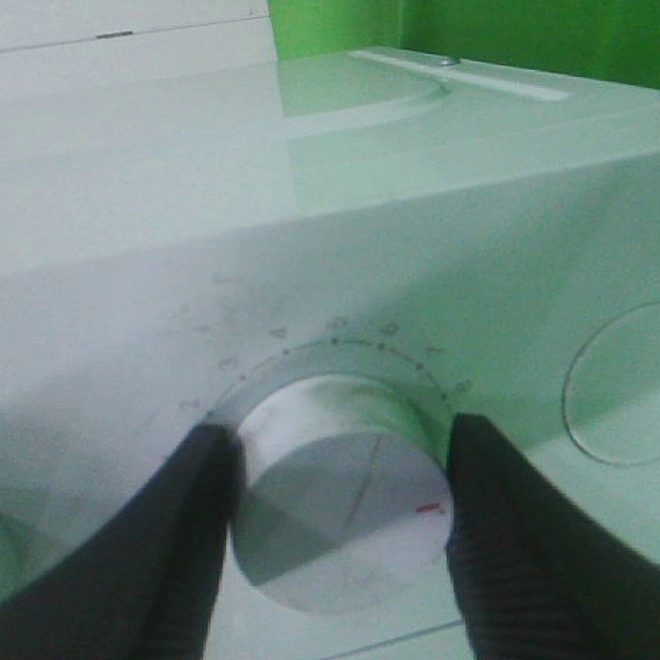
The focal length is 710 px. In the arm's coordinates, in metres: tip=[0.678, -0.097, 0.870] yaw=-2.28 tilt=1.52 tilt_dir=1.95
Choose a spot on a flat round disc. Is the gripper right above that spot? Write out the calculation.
Flat round disc: pixel (647, 381)
Going straight down, the gripper lands at: (329, 477)
Offset right in the picture ≈ -0.009 m, after correcting for the viewing angle (in raw pixels, the point is right of the landing spot)
Offset up in the picture ≈ -0.009 m, after correcting for the viewing angle (in raw pixels, the point is above the landing spot)
Picture right, in the arm's axes = (cos(yaw), sin(yaw)) = (cos(-2.28), sin(-2.28)) = (-0.651, -0.759)
Picture up, in the arm's axes = (-sin(yaw), cos(yaw)) = (0.759, -0.651)
Move = offset right × picture right + offset up × picture up = -0.009 × (-0.651, -0.759) + (-0.009) × (0.759, -0.651) = (-0.001, 0.013) m
New position = tip + move = (0.678, -0.097) + (-0.001, 0.013) = (0.677, -0.084) m
Length of the move = √((-0.001)² + 0.013²) = 0.013 m
Lined up (within 0.02 m)? 0.013 < 0.02, so yes
